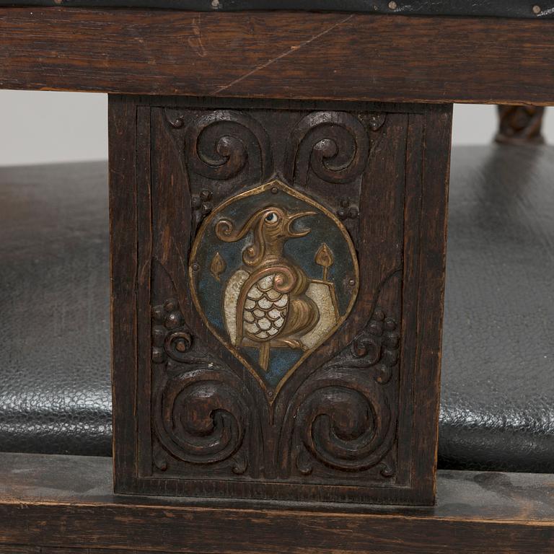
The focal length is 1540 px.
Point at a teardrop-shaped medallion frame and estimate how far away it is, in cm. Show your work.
Location: (201, 311)
Edges: (270, 181), (273, 402)
Span in pixels = sqrt((273 - 270)**2 + (402 - 181)**2) = 221 px
Physical span ~ 12.0 cm
Distance = focal length * physical span / span in pixels = 1540 * 12.0 / 221 = 83.6 cm
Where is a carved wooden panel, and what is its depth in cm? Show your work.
Location: (278, 296)
Edges: (275, 103), (280, 498)
Span in pixels = sqrt((280 - 275)**2 + (498 - 103)**2) = 395 px
Physical span ~ 21.6 cm
Distance = focal length * physical span / span in pixels = 1540 * 21.6 / 395 = 84.2 cm
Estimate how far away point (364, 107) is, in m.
0.81
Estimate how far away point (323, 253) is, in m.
0.84
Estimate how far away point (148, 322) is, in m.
0.85
